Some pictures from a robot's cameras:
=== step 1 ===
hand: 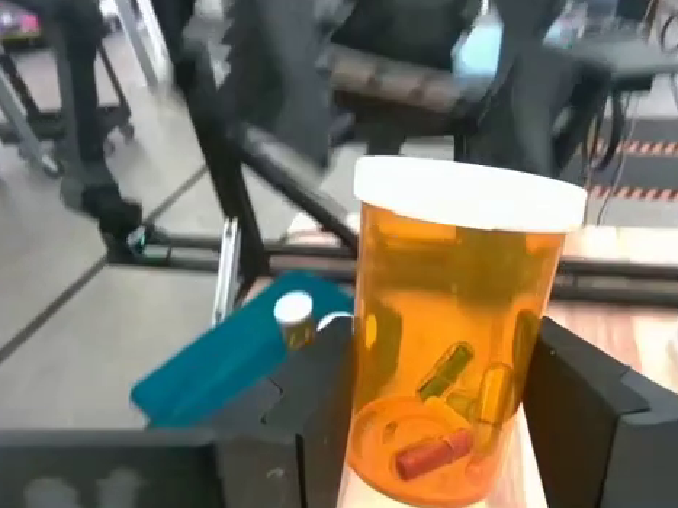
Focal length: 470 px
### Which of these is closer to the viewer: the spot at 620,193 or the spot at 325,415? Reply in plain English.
The spot at 325,415 is closer.

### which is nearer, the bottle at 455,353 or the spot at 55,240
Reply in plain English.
The bottle at 455,353 is nearer.

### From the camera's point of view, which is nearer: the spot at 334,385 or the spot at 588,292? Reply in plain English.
the spot at 334,385

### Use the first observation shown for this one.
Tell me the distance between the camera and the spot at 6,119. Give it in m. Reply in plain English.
It's roughly 3.4 metres from the lens.

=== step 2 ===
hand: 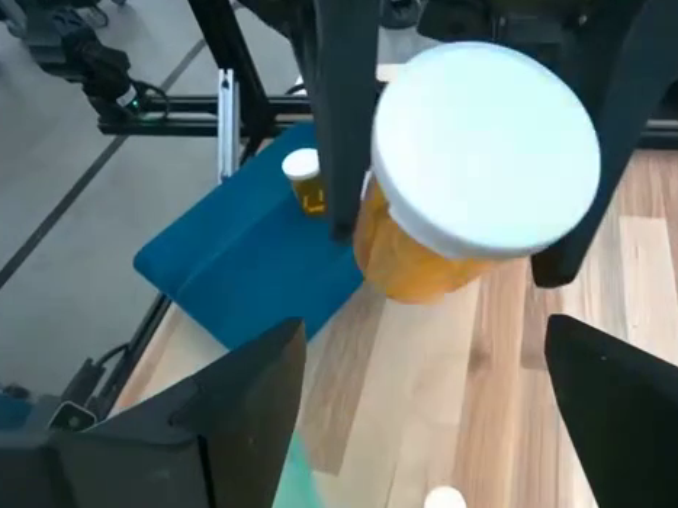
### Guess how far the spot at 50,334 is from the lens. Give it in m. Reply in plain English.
1.7 metres.

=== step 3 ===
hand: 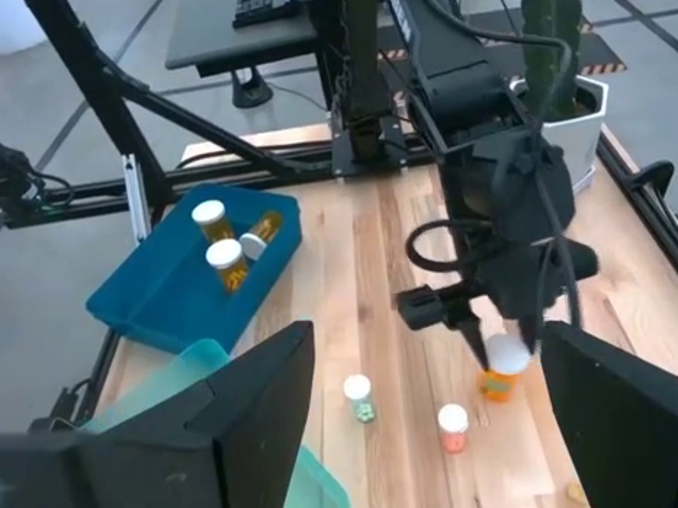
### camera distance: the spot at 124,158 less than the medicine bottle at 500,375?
No

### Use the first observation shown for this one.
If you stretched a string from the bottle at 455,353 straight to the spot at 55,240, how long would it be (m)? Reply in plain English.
The distance is about 3.1 metres.

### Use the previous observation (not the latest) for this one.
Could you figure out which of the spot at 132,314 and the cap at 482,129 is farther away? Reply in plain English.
The spot at 132,314.

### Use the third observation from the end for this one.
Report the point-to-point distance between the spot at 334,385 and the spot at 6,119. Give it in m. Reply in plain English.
Around 4.2 metres, point to point.

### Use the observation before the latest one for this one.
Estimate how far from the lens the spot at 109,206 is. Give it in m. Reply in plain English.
I'd estimate 2.1 metres.

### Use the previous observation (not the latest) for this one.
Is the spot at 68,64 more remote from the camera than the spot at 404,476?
Yes

